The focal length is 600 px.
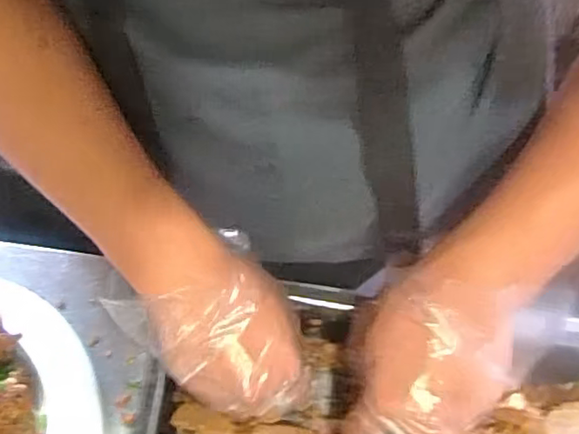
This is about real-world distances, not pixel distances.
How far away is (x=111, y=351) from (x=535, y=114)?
1.148 feet

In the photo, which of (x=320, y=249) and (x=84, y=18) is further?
(x=320, y=249)

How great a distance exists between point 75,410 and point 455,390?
0.261 m

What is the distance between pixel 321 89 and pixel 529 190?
124mm

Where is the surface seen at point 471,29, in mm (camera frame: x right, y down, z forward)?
(90, -95, 325)

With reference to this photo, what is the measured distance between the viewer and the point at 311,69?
32.4 centimetres

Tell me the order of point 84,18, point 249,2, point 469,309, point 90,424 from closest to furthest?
1. point 249,2
2. point 84,18
3. point 469,309
4. point 90,424

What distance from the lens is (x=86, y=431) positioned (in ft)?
1.362

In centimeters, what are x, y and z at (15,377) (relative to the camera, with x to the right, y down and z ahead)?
(-20.2, 11.8, 41.3)

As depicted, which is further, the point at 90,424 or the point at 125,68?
the point at 90,424

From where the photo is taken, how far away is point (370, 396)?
0.391 metres

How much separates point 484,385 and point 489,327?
0.042 m

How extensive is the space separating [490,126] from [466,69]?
4.7 cm

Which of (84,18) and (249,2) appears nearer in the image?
(249,2)

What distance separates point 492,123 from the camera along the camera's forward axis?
1.208ft

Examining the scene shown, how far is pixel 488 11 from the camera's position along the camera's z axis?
32.3cm

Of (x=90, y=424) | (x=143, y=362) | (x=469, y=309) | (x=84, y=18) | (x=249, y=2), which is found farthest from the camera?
(x=143, y=362)

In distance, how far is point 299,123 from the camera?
1.147ft

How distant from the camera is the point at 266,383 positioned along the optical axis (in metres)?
0.378

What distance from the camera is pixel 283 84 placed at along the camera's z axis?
1.088 feet

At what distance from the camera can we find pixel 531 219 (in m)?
0.343

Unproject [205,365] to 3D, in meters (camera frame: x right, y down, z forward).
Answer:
(-0.055, 0.095, 0.376)

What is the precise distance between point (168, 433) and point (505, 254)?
26.1cm
